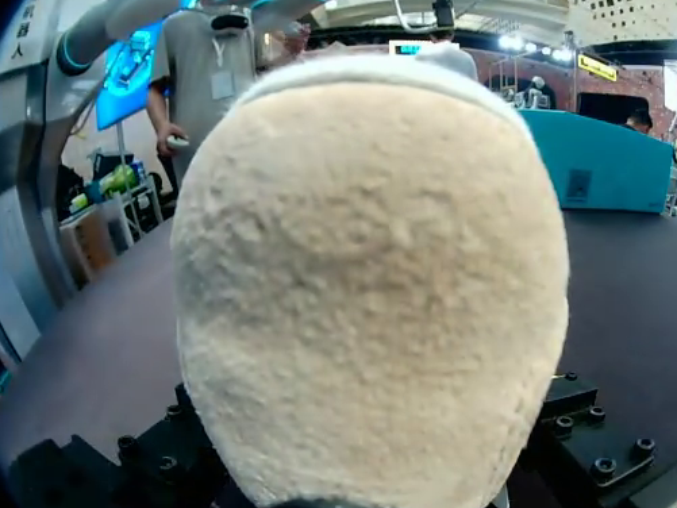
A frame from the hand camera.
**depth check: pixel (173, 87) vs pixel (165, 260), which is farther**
pixel (173, 87)

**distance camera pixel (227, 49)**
68.9cm

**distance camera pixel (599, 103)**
324.1cm

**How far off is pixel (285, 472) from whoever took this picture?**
4.3cm

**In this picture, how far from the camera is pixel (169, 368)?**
15.1cm

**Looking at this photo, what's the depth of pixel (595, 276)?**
16.8cm

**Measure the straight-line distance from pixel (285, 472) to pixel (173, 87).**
100.8cm

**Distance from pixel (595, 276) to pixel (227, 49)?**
103.6cm

